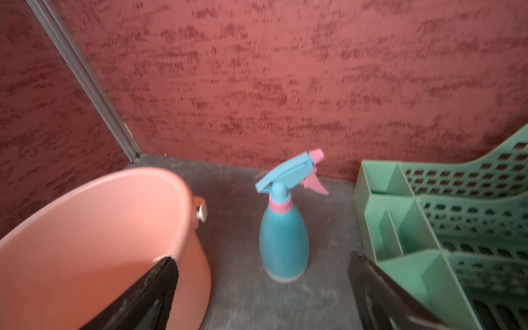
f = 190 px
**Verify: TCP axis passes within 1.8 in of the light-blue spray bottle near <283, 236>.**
nope

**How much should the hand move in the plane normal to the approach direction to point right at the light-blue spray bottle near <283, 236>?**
2.9 cm right, 10.8 cm down

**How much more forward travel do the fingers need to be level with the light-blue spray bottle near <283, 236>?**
11.8 cm

